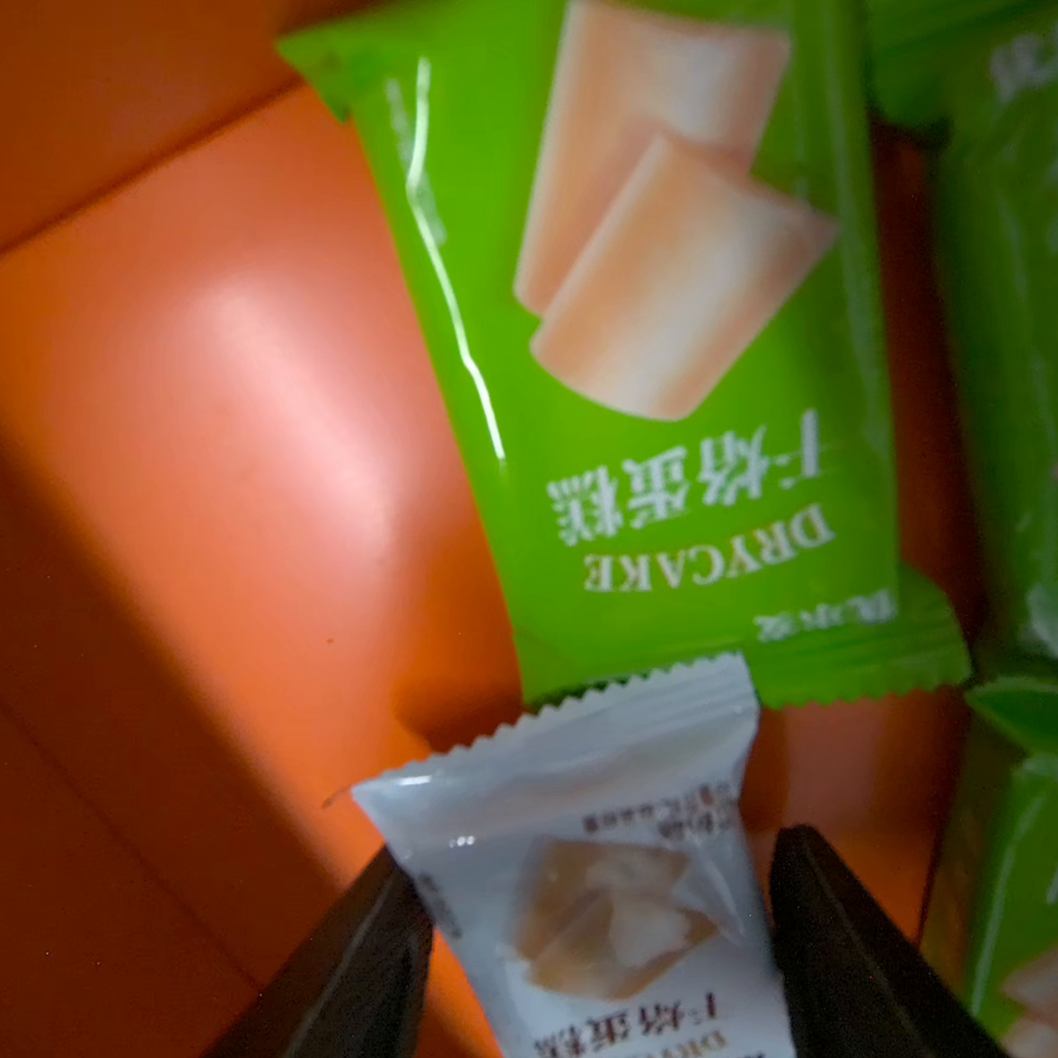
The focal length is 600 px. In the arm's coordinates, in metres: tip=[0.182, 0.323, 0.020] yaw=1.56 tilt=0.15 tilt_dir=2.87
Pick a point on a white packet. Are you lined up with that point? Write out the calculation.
White packet: pixel (563, 836)
Spot straight below the gripper: (579, 878)
Error right in the picture ≈ -0.003 m
Error up in the picture ≈ 0.017 m
Picture right, in the arm's axes = (cos(yaw), sin(yaw)) = (cos(1.56), sin(1.56)) = (0.011, 1.000)
Picture up, in the arm's axes = (-sin(yaw), cos(yaw)) = (-1.000, 0.011)
Move = error right * picture right + error up * picture up = -0.003 * (0.011, 1.000) + 0.017 * (-1.000, 0.011) = (-0.017, -0.003) m
Goal = tip + move = (0.182, 0.323) + (-0.017, -0.003) = (0.165, 0.320) m
Length of the move = sqrt((-0.017)^2 + (-0.003)^2) = 0.017 m
Lined up (within 0.02 m)? 0.017 < 0.02, so yes
